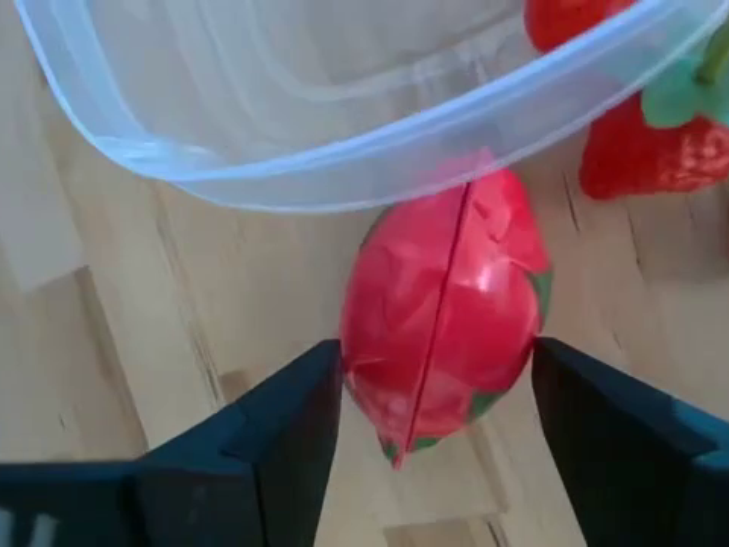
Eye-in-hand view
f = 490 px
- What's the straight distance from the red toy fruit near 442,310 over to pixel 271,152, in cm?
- Approximately 10.0cm.
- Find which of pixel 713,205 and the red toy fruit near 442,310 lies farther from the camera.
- Pixel 713,205.
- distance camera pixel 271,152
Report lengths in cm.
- Approximately 16.7cm.
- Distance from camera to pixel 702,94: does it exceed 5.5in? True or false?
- False.
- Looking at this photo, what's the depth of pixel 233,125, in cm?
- Approximately 17.2cm.
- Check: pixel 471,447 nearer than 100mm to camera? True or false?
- False.
